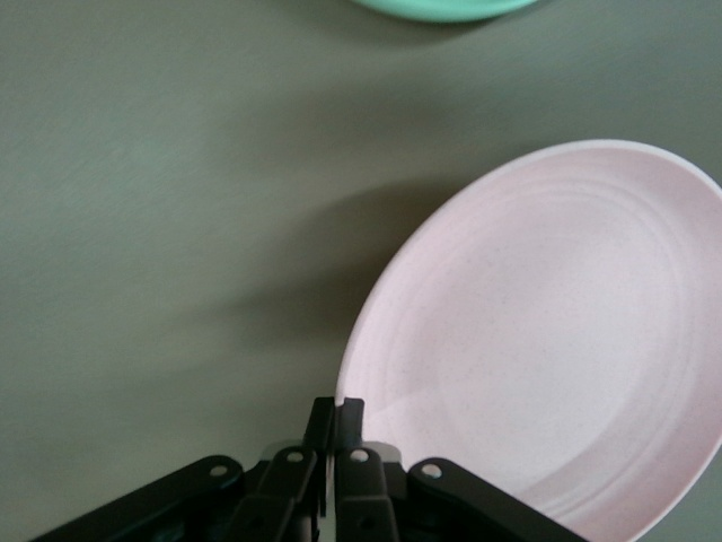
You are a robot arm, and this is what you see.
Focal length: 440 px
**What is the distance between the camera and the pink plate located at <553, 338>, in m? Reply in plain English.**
In this image, the depth of the pink plate located at <553, 338> is roughly 0.184 m.

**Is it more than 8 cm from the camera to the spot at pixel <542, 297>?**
yes

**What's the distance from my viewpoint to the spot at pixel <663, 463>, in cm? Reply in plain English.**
Looking through the camera, the spot at pixel <663, 463> is about 19.8 cm away.

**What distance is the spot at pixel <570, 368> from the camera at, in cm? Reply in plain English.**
The distance from the camera to the spot at pixel <570, 368> is 19.0 cm.

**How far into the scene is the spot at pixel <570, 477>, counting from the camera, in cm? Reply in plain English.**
From the viewpoint of this photo, the spot at pixel <570, 477> is 20.3 cm away.

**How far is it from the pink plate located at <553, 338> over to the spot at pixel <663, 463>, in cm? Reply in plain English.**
The 3D distance between the pink plate located at <553, 338> and the spot at pixel <663, 463> comes to 8.3 cm.

